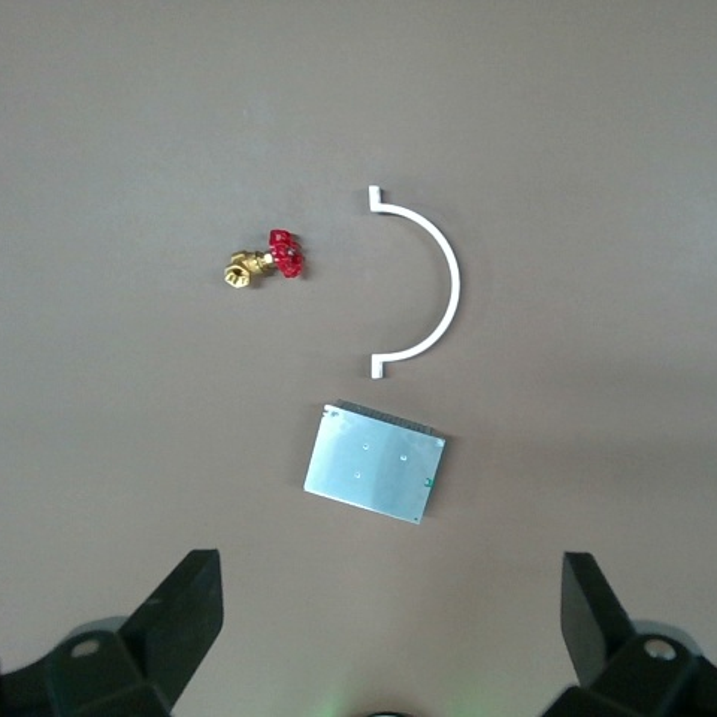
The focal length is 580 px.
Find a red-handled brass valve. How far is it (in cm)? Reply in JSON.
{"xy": [284, 254], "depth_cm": 57.7}
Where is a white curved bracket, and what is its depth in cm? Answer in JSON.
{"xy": [378, 208], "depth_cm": 59.0}
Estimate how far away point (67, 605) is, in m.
0.690
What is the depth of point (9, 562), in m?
0.685
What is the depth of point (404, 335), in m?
0.628
